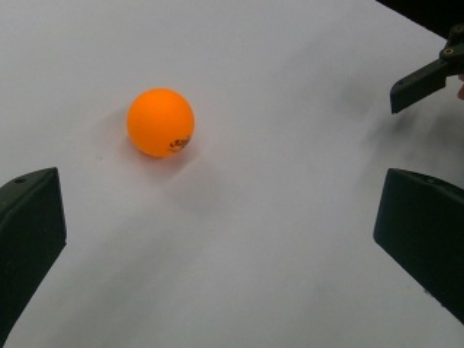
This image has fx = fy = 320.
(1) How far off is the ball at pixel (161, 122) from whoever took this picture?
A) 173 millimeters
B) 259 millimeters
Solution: A
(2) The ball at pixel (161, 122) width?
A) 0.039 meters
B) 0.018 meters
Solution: A
